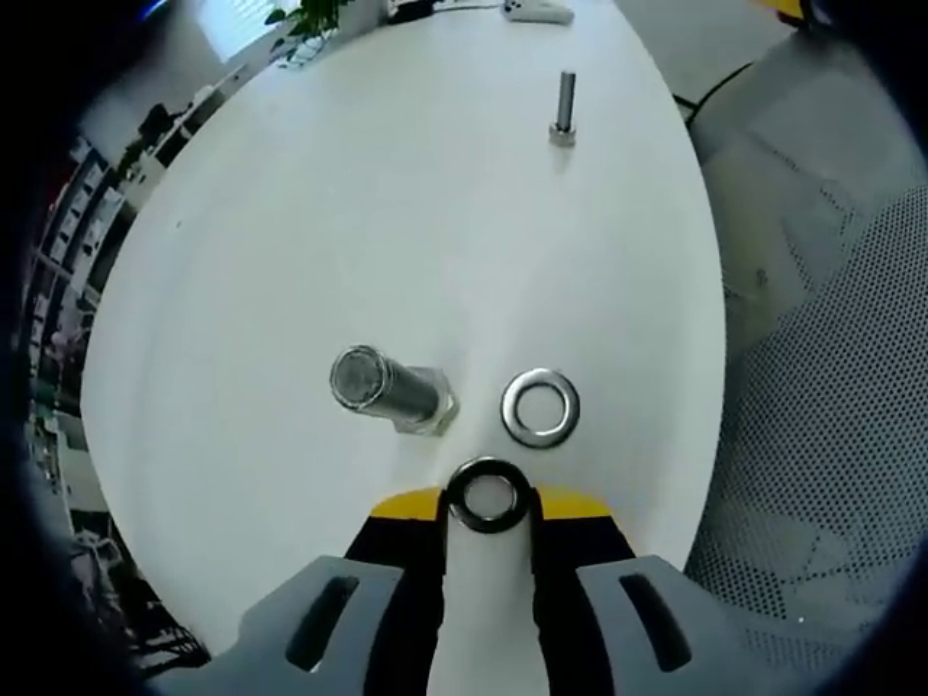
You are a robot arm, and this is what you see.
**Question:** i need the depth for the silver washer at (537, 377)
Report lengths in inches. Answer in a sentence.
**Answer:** The z-distance from the camera to the silver washer at (537, 377) is 5.7 in.

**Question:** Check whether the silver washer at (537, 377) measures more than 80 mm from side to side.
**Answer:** no

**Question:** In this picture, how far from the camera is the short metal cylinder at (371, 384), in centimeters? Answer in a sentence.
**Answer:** Looking through the camera, the short metal cylinder at (371, 384) is about 8.0 cm away.

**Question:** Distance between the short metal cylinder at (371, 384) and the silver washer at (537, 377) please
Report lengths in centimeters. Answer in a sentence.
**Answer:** The Euclidean distance from the short metal cylinder at (371, 384) to the silver washer at (537, 377) measures 8.6 cm.

